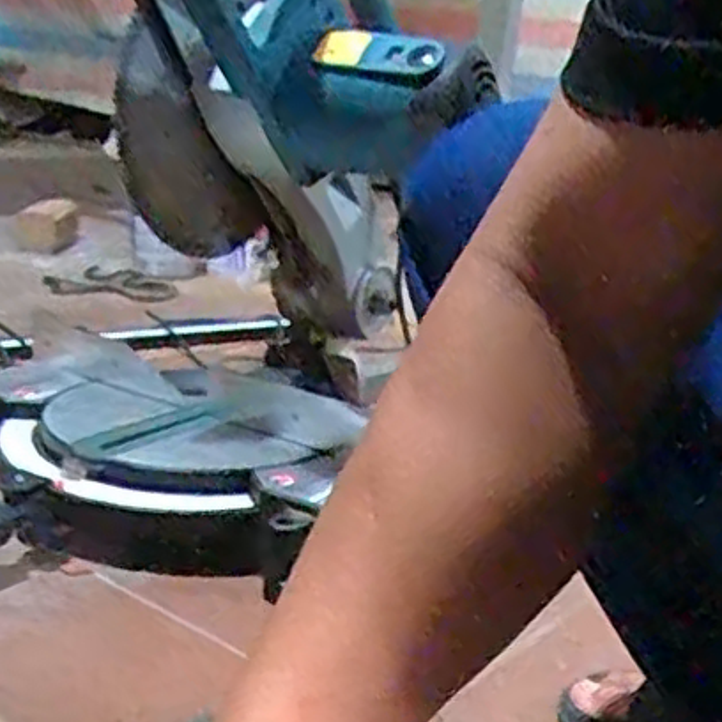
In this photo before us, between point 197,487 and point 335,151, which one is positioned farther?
point 335,151

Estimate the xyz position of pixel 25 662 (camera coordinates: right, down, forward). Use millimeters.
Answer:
(-239, 214, 692)

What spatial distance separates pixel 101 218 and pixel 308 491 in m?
1.571

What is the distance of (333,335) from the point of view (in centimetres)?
110.4

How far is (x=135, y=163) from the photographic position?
86.5cm

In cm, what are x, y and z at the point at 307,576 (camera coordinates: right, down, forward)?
(-1.8, 7.1, 32.5)

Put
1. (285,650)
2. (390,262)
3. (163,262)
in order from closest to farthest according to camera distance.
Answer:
(285,650) → (390,262) → (163,262)

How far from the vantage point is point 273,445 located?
0.902 meters

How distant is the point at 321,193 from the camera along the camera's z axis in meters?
0.942

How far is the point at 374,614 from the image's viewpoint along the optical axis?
0.318 metres

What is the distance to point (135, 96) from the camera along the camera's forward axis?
82.1cm

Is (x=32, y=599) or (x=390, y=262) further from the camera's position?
(x=390, y=262)

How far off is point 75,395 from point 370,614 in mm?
741

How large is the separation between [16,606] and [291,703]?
50.7cm

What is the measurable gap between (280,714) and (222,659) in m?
0.460

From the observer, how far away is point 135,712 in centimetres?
69.0

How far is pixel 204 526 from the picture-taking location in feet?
2.651

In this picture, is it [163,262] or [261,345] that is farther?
[163,262]

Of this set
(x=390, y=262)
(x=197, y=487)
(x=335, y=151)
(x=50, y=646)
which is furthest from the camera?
(x=390, y=262)

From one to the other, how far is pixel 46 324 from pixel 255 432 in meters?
0.946

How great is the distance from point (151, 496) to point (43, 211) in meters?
1.472

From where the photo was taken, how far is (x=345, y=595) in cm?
31.8

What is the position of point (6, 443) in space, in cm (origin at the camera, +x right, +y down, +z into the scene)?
(-32.4, 7.6, 91.5)
